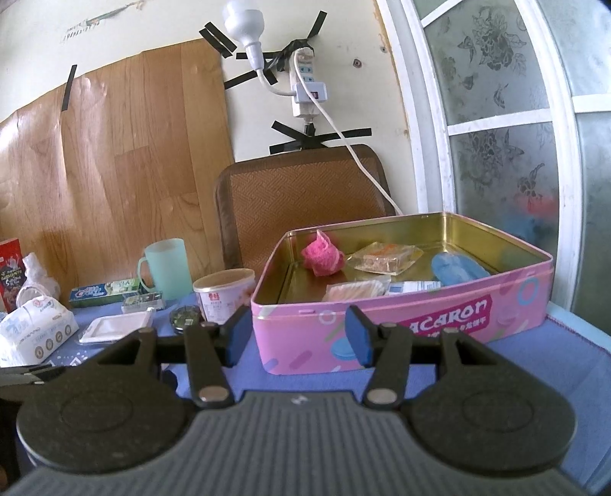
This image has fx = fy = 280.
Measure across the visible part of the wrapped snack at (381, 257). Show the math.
Real size ≈ 10.3 cm
Opposite edges: (350, 255), (415, 261)
Size in pixels = √((415 − 350)² + (261 − 255)²) = 65 px
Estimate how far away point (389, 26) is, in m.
0.53
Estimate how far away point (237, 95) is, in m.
0.54
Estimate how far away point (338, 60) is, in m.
0.56
